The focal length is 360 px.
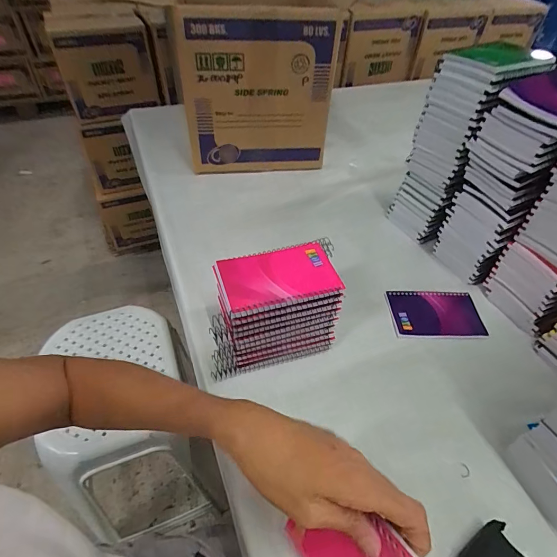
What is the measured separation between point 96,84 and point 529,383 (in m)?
1.771

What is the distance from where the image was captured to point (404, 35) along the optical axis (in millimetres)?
1691

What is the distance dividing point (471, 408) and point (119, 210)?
64.00 inches

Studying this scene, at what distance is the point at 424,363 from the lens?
1.541ft

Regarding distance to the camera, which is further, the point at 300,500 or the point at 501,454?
the point at 501,454

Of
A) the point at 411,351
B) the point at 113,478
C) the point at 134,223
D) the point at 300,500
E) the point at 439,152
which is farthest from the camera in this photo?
the point at 134,223

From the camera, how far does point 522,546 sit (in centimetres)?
33.8

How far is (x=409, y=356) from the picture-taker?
47.7 cm

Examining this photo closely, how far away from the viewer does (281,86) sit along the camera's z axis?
0.699m

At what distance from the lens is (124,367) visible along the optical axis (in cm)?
34.5

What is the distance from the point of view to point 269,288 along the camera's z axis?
389 mm

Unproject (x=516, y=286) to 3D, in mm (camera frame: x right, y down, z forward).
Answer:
(347, 12, 524)

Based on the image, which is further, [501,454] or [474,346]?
[474,346]

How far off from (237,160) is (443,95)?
1.315 feet

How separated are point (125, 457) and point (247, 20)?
80.7cm

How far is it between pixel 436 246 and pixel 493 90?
24.4cm

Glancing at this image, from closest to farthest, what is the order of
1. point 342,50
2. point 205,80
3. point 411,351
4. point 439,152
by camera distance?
1. point 411,351
2. point 439,152
3. point 205,80
4. point 342,50

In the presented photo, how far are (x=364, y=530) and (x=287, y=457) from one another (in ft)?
0.248

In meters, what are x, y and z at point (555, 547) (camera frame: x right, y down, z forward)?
(0.260, 0.252, 0.337)

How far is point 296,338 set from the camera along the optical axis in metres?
0.441

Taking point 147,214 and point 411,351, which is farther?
point 147,214

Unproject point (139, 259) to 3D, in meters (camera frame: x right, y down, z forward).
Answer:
(-0.703, -0.095, 1.818)

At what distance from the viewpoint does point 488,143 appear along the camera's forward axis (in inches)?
18.89
